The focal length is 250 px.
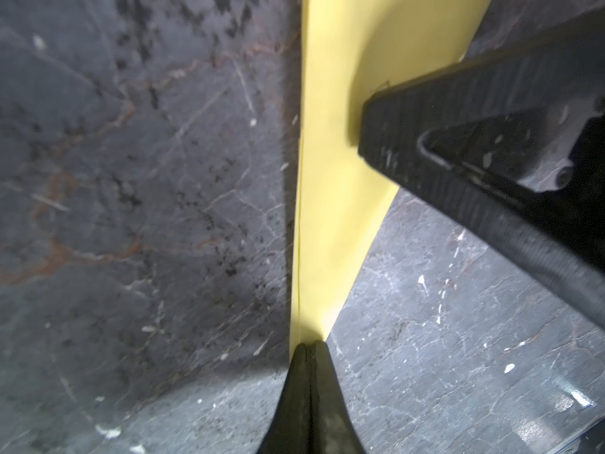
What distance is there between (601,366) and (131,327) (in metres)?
0.312

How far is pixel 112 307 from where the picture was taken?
7.3 cm

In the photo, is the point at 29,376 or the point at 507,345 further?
the point at 507,345

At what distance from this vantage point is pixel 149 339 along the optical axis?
0.079m

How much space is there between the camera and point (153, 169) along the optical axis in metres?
0.062

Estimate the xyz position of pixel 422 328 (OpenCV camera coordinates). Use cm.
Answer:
(5.4, 4.2, 11.3)

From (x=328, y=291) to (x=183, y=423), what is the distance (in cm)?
6.8

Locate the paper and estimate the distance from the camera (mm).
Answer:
(337, 157), 73 mm

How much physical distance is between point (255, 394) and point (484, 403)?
148mm

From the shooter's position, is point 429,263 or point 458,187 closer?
point 458,187

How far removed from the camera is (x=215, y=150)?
0.211 ft

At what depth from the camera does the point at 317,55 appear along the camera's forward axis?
6.2 cm

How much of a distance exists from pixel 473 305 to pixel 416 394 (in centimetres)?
5.2

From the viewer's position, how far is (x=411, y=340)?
0.114 m

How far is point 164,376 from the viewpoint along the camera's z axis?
8.5 cm

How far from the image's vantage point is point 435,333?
0.117m

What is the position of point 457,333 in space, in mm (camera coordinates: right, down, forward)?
(75, 48, 122)
